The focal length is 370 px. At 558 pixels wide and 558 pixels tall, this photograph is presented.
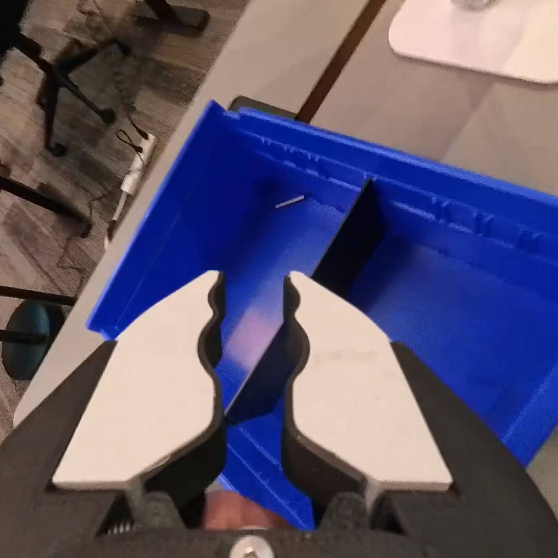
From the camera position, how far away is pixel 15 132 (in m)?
2.283

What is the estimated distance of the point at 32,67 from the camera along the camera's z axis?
7.915ft

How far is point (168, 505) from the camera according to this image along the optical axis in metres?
0.054

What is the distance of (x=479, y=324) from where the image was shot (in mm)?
260

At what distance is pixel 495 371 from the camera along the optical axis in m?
0.248

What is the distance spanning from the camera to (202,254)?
0.351 meters

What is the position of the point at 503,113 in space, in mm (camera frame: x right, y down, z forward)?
(165, -119, 297)

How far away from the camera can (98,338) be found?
437mm

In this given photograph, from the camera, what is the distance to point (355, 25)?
15.14 inches

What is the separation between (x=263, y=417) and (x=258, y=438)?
35 millimetres

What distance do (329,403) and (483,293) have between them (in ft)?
0.754

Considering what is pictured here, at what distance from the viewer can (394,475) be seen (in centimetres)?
6.2

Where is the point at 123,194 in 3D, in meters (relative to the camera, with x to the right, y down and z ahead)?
(-0.694, -0.350, 1.594)

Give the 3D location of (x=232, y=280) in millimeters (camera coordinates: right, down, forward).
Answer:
(-49, 6, 364)
